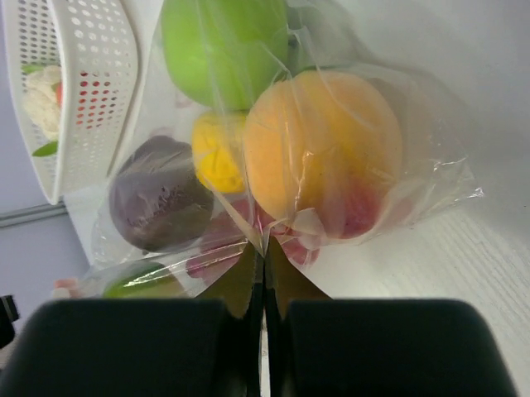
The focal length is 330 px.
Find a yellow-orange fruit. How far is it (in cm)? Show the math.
Pixel: (323, 144)
Edge pixels: (246, 124), (398, 175)
Size in the image = sqrt((398 - 246)^2 + (175 - 124)^2) = 160 px
Actual size ≈ 7.4 cm
Depth = focal length * actual size / size in the image = 330 * 7.4 / 160 = 15.3 cm
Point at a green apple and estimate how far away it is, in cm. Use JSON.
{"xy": [225, 45], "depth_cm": 17.5}
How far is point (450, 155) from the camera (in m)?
0.158
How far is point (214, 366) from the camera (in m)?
0.033
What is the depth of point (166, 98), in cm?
35.3
